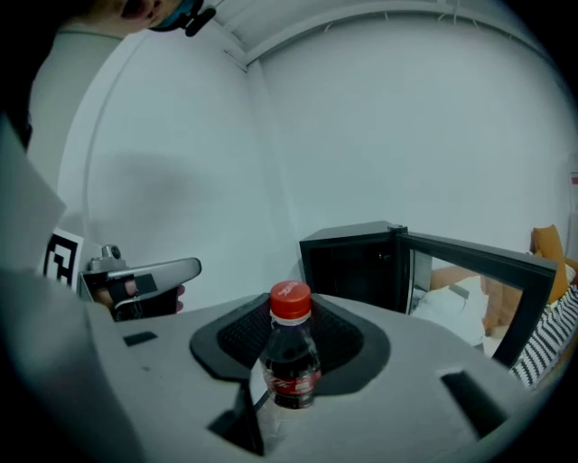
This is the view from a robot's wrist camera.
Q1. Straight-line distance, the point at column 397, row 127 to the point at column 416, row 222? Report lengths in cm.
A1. Around 53.1 centimeters.

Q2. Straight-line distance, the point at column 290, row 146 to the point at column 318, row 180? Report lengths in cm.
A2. Around 33.0 centimeters.

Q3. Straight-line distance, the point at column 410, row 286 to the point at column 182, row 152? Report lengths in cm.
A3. Around 99.5 centimeters.

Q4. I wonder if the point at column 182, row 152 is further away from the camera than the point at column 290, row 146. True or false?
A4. False

